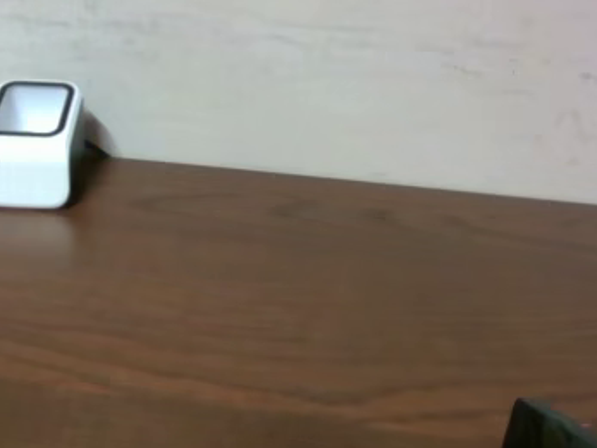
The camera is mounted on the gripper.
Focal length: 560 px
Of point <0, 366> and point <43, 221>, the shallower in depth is point <0, 366>.
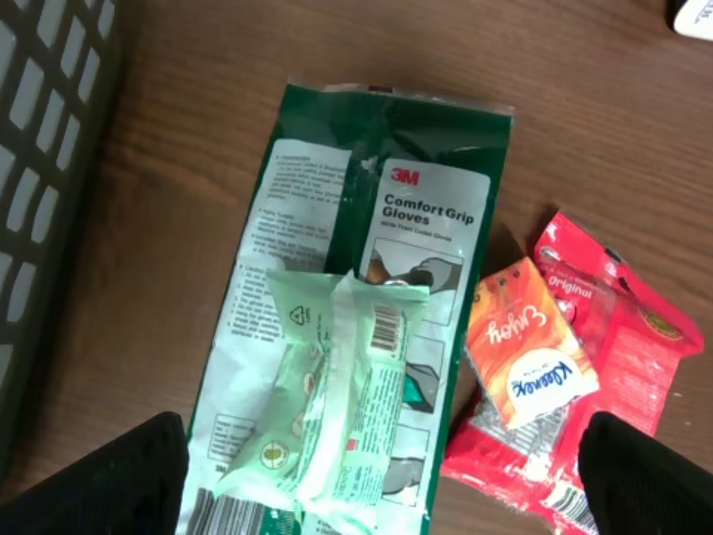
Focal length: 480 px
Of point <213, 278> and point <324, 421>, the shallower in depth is point <324, 421>.
